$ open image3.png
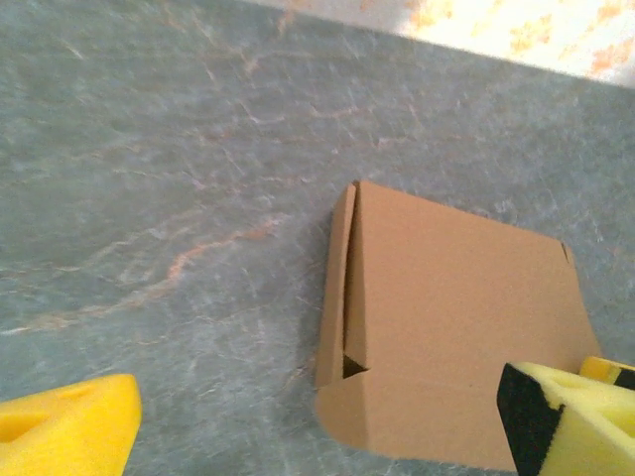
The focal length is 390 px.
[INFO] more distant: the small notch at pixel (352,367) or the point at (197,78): the point at (197,78)
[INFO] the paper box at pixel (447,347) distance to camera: 9.2 inches
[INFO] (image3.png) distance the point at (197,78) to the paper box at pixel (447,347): 11.2 inches
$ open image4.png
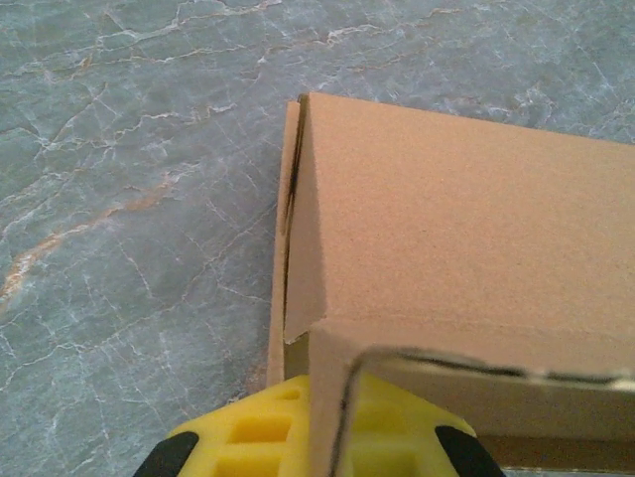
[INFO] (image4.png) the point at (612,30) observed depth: 12.1 inches
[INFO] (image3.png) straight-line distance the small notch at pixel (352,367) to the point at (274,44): 11.9 inches
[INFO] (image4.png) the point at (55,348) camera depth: 6.3 inches
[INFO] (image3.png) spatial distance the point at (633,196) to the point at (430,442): 17.6 inches
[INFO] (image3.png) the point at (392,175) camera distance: 14.0 inches
